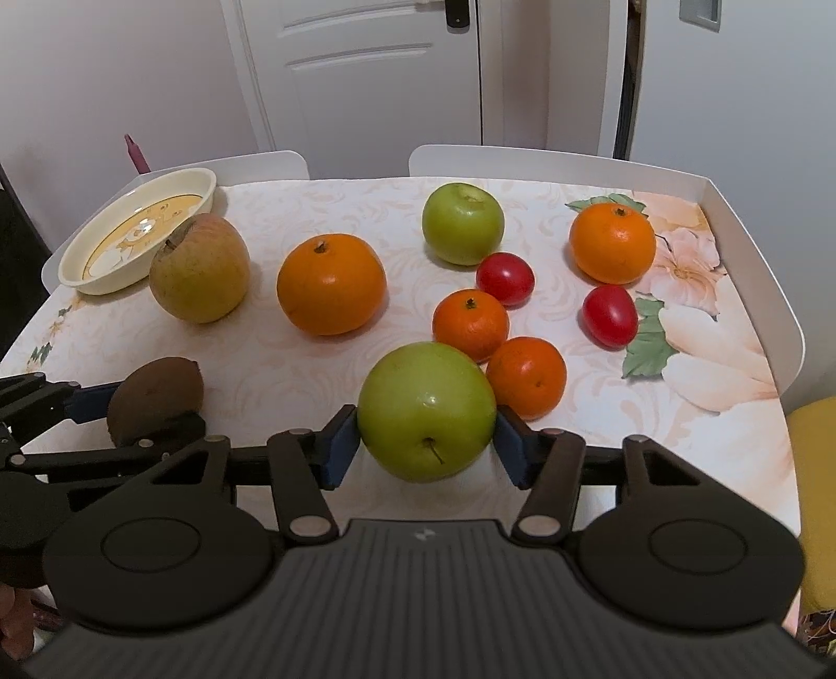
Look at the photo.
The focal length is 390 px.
### Depth estimate for the green apple at (425, 406), please. No need to be exact.
116 mm

### teleop here, will the green apple at (425, 406) fit between the pads at 60 mm open? Yes or no?
Yes

### Say the depth of the brown kiwi. No need to be exact.
156 mm

